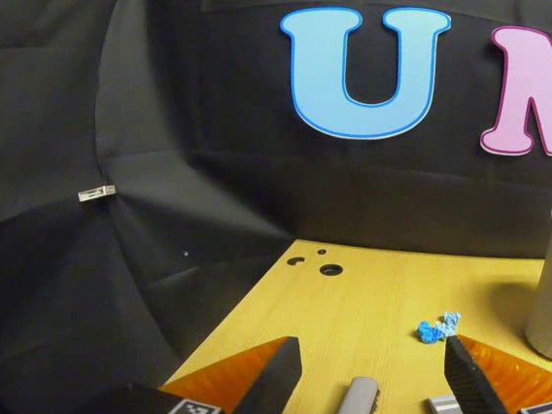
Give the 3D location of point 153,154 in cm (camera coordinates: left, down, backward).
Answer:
(31.8, -14.3, -73.5)

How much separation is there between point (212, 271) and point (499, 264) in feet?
2.55

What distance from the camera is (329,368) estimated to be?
0.42 metres

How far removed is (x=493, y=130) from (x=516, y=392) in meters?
0.58

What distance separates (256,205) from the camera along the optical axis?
791mm

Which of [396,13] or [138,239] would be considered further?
[138,239]

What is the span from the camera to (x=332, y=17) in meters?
0.49

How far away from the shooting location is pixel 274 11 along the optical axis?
528 millimetres

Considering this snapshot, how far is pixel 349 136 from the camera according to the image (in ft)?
1.97

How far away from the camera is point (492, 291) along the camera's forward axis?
1.740 feet

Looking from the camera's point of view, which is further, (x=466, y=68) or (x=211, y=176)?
(x=211, y=176)

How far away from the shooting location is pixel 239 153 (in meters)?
0.72

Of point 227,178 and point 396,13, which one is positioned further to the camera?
point 227,178

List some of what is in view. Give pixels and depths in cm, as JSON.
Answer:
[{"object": "wooden desktop", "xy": [357, 302], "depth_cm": 58.3}]

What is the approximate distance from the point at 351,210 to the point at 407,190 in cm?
14.2

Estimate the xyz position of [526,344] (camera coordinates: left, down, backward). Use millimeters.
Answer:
(-405, 286, -357)

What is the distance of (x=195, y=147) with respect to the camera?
0.76 metres

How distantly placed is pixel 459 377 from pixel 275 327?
0.46 meters
